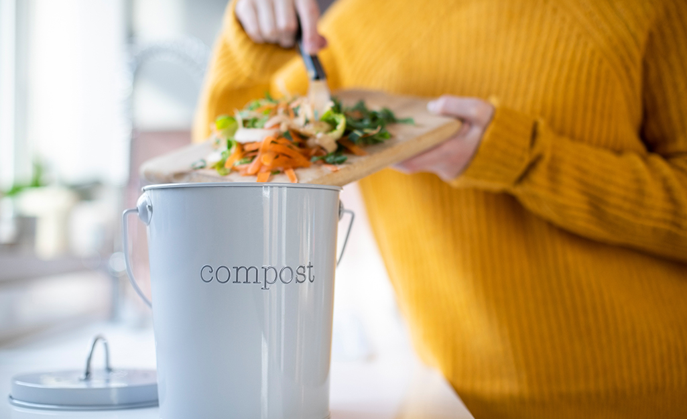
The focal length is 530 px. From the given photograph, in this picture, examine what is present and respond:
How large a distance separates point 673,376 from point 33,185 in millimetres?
1991

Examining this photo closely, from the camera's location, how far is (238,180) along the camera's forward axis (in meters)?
0.51

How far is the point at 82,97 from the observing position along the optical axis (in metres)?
2.62

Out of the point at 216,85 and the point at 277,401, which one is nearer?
the point at 277,401

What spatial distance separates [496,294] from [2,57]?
2.12 metres

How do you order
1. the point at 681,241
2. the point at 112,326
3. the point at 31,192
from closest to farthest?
the point at 681,241 → the point at 112,326 → the point at 31,192

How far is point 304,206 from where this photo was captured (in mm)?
394

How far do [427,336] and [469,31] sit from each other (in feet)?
1.71

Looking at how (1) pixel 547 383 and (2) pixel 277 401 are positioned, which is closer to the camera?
(2) pixel 277 401

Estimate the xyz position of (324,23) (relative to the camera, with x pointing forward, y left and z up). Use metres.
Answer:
(1.10, 0.04, 0.39)

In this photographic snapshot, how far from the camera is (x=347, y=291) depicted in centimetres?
157

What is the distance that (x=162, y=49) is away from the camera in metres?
1.36

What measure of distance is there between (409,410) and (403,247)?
414mm

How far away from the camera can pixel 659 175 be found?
739 millimetres

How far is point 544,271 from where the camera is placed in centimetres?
82

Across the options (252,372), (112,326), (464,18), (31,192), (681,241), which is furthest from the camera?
(31,192)

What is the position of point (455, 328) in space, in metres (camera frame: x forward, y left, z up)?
(0.87, -0.18, -0.20)

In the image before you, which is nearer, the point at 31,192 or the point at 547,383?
the point at 547,383

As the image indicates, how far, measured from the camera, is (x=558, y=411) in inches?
31.3

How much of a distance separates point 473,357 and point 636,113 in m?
0.46

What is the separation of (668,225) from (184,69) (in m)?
2.31

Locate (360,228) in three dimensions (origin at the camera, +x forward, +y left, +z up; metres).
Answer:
(1.96, -0.06, -0.07)

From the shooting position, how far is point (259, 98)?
39.7 inches
